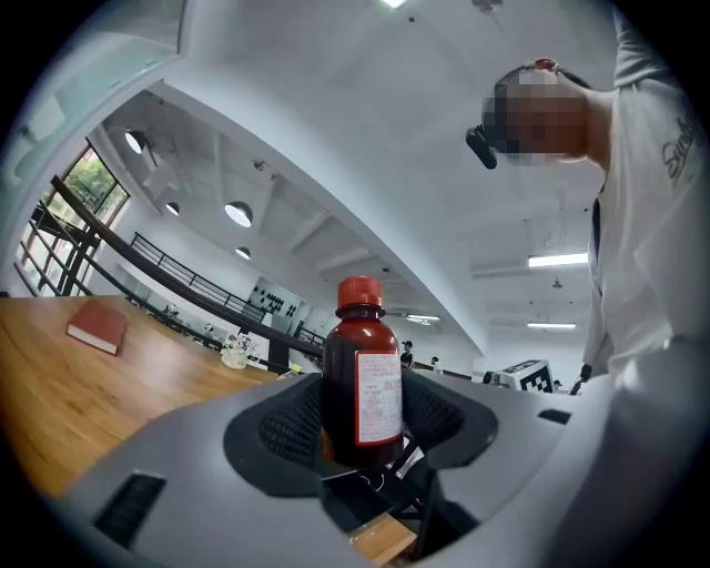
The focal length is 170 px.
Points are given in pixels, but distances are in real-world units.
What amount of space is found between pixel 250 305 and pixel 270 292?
118.6cm

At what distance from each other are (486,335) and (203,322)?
8850 mm

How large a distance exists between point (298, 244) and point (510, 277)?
6283 mm

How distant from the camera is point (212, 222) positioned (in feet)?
14.89

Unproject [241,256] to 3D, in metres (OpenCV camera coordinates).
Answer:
(-4.465, -1.137, 5.618)

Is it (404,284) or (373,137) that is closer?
(373,137)

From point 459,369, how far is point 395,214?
5.32m

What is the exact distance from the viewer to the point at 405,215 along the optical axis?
6.345 feet

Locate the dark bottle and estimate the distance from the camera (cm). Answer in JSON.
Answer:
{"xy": [363, 382], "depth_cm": 7.9}

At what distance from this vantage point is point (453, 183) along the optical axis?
81.27 inches

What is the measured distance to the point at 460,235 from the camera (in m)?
2.78

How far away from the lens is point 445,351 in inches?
203.73

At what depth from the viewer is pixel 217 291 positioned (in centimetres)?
510.8

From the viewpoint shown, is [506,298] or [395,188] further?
[506,298]

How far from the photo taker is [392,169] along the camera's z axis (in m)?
1.89

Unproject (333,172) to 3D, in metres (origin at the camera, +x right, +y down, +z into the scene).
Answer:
(-0.223, -1.056, 1.362)

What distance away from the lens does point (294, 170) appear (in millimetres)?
1187

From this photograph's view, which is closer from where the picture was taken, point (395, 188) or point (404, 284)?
point (395, 188)
